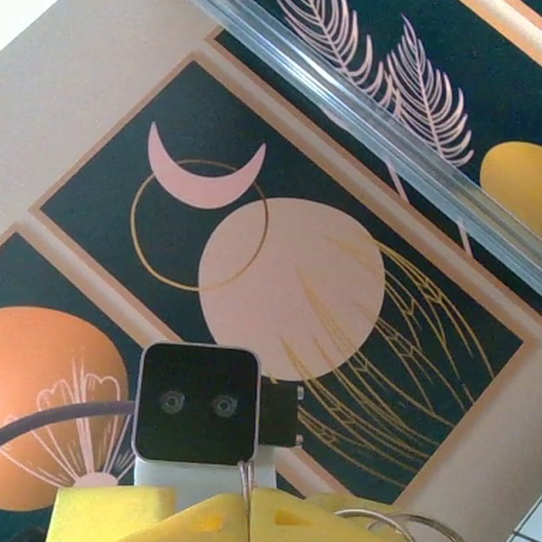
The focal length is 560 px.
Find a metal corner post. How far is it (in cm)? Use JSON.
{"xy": [445, 187], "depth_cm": 75.3}
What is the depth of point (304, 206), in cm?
77.2
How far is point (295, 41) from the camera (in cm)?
77.3
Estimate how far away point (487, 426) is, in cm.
72.7
